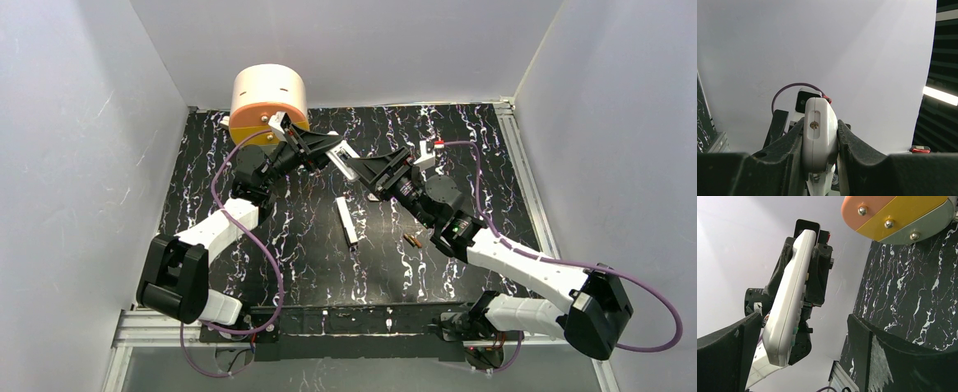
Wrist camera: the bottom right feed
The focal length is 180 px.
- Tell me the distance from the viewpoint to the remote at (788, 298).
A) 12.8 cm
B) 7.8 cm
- A
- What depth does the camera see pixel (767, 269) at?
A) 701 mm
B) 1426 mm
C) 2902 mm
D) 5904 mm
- A
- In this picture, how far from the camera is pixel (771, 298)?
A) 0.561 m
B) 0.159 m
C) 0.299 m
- C
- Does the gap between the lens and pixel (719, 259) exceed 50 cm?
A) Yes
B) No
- A
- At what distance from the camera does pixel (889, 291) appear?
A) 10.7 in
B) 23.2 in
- B
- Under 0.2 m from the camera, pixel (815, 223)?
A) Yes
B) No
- B
